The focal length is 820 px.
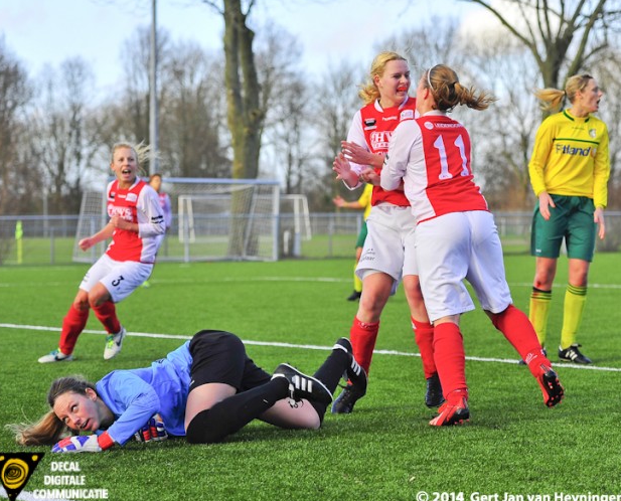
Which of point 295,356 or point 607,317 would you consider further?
point 607,317

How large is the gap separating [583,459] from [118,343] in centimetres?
496

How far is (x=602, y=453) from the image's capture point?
3.83 metres

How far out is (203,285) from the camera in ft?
54.5

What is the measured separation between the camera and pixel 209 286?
641 inches

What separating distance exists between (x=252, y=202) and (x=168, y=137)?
2759cm

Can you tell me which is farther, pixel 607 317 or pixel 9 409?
pixel 607 317

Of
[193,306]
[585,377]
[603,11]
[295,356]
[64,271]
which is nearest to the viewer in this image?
[585,377]

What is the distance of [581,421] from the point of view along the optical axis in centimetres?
454

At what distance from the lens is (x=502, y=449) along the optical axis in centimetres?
392

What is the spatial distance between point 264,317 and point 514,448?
6.75 metres

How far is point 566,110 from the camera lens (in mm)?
7031

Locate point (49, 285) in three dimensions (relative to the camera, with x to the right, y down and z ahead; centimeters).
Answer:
(-536, 71, 1689)

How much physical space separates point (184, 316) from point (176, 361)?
650 cm

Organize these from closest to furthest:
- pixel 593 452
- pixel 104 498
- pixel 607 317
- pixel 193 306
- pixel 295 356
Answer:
pixel 104 498, pixel 593 452, pixel 295 356, pixel 607 317, pixel 193 306

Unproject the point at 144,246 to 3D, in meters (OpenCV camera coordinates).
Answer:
(-1.58, -0.03, 7.83)

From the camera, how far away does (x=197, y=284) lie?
16930mm

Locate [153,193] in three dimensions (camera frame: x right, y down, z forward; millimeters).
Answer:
(-1503, -544, 7871)

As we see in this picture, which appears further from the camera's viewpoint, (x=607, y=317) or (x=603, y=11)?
(x=603, y=11)

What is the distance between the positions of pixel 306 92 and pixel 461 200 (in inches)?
2051

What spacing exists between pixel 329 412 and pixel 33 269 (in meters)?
20.1

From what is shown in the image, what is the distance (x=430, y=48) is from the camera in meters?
49.5

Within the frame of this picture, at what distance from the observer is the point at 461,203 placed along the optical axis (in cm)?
451
